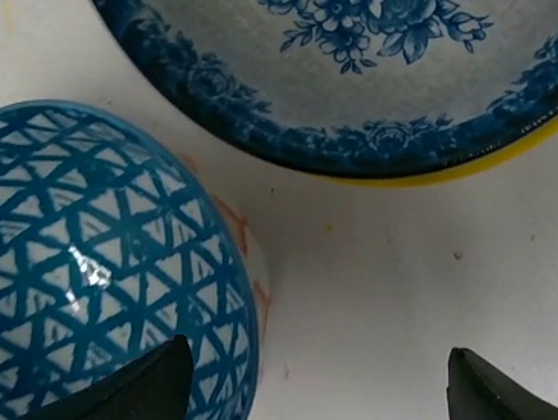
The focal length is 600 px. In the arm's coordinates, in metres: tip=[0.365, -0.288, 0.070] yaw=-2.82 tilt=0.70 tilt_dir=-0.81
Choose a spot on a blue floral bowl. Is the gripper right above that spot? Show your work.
Blue floral bowl: at (339, 48)
Spot straight below the gripper: (380, 304)
Error right in the picture ≈ -0.004 m
Error up in the picture ≈ 0.076 m
Picture right, in the arm's axes = (cos(yaw), sin(yaw)) = (cos(-2.82), sin(-2.82)) = (-0.949, -0.316)
Picture up, in the arm's axes = (-sin(yaw), cos(yaw)) = (0.316, -0.949)
Move = error right × picture right + error up × picture up = -0.004 × (-0.949, -0.316) + 0.076 × (0.316, -0.949) = (0.028, -0.071) m
Target = tip + move = (0.365, -0.288) + (0.028, -0.071) = (0.393, -0.359) m
Distance to move = √(0.028² + (-0.071)²) = 0.076 m
Lined up (within 0.02 m)? 0.076 ≥ 0.02, so no
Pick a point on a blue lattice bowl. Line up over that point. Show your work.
Blue lattice bowl: at (72, 248)
Spot straight below the gripper: (380, 304)
Error right in the picture ≈ -0.098 m
Error up in the picture ≈ 0.018 m
Picture right, in the arm's axes = (cos(yaw), sin(yaw)) = (cos(-2.82), sin(-2.82)) = (-0.949, -0.316)
Picture up, in the arm's axes = (-sin(yaw), cos(yaw)) = (0.316, -0.949)
Move = error right × picture right + error up × picture up = -0.098 × (-0.949, -0.316) + 0.018 × (0.316, -0.949) = (0.099, 0.014) m
Target = tip + move = (0.365, -0.288) + (0.099, 0.014) = (0.464, -0.274) m
Distance to move = √(0.099² + 0.014²) = 0.100 m
Lined up before moving (within 0.02 m)? 0.100 ≥ 0.02, so no
